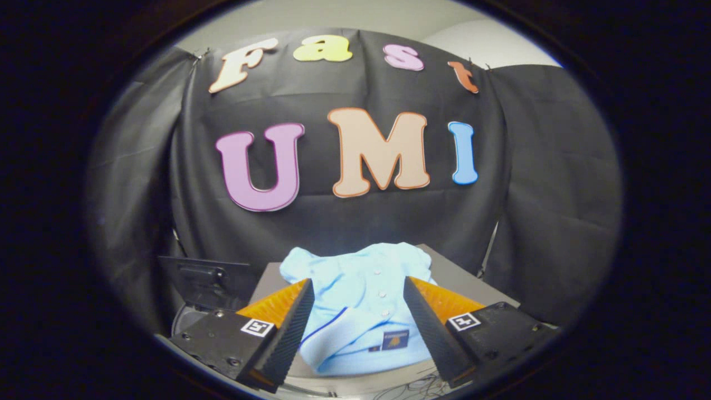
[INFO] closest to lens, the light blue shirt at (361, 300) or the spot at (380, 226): The light blue shirt at (361, 300).
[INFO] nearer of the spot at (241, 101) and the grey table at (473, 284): The grey table at (473, 284).
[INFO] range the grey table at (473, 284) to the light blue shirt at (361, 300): 18.8 cm.
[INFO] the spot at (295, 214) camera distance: 56.7 cm.
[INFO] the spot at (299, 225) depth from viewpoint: 57.6 cm.
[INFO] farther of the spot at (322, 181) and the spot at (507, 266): The spot at (507, 266).
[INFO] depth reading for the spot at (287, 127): 49.8 cm.
